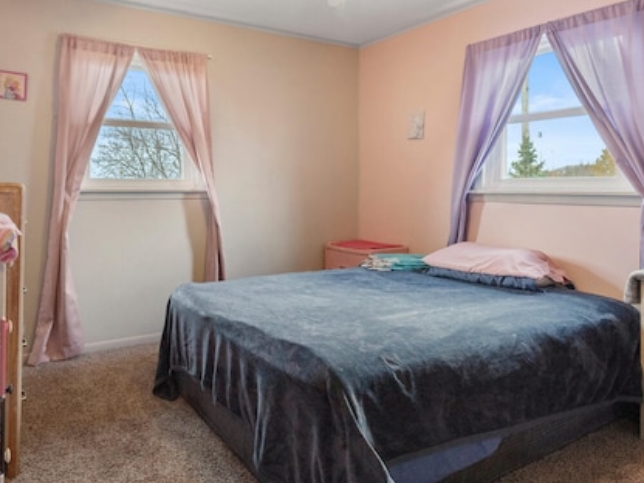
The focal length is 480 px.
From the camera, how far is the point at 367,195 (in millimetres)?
4419

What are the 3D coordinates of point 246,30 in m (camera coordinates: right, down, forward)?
(-0.61, -1.70, 3.73)

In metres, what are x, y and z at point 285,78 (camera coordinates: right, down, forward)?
(-0.31, -1.37, 3.97)

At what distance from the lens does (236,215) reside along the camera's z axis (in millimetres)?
3798

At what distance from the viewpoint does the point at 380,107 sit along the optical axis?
4.22 m

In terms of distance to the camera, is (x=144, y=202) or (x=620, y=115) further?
(x=144, y=202)

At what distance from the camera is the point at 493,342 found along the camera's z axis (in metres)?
1.94

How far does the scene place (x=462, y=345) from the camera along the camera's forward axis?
1866 millimetres

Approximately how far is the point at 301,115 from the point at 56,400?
9.14 ft

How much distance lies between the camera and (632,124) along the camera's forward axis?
8.79 ft

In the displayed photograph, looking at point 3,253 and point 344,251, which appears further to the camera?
point 344,251

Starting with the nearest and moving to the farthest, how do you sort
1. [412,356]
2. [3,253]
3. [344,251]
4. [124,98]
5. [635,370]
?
[3,253]
[412,356]
[635,370]
[124,98]
[344,251]

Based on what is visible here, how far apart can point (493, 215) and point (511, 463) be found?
1780 mm

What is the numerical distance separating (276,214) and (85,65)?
1.82 m

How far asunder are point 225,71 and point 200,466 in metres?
2.80

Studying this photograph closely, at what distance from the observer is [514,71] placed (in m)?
3.17

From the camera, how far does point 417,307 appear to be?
236 cm

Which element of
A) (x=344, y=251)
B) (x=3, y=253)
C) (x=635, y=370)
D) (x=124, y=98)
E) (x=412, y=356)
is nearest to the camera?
(x=3, y=253)

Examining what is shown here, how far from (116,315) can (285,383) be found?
215cm

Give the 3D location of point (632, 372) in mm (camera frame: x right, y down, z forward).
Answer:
(1393, 583, 2432)

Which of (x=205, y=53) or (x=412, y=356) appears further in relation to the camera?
(x=205, y=53)

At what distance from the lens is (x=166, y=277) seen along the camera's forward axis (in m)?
3.52

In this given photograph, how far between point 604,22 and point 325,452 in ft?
8.85
